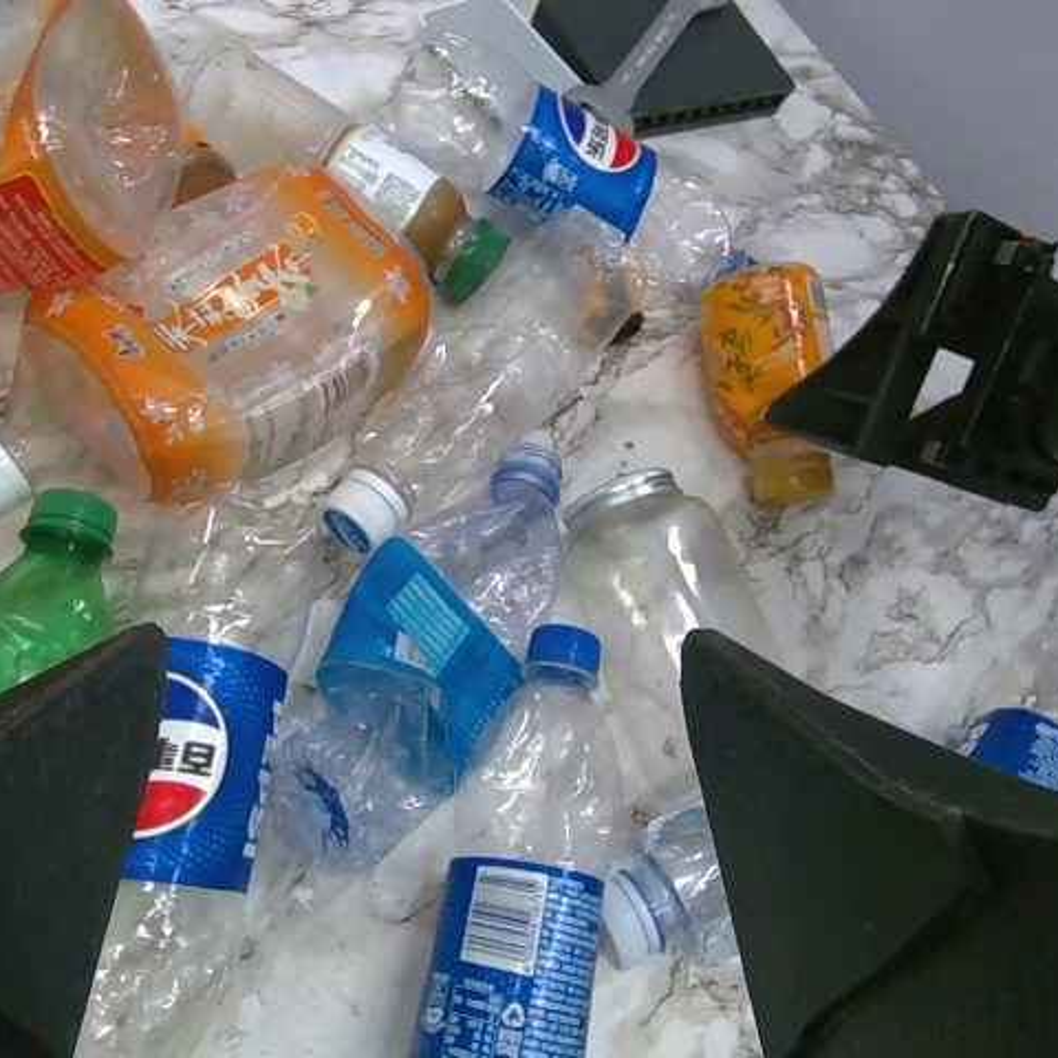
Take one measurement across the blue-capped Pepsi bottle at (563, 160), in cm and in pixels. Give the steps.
Physical size ≈ 6.4 cm
Edge pixels: (523, 224), (593, 114)
Size in pixels = √((593 − 523)² + (224 − 114)²) = 130 px
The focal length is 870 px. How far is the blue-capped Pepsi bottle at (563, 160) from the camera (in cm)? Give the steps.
Depth = focal length × physical size ÷ size in pixels = 870 × 6.4 ÷ 130 = 42.8 cm
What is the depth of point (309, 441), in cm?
35.8
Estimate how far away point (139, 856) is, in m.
0.259
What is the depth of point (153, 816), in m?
0.264
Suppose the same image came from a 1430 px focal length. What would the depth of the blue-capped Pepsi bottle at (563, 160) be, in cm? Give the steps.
Depth = focal length × physical size ÷ size in pixels = 1430 × 6.4 ÷ 130 = 70.4 cm
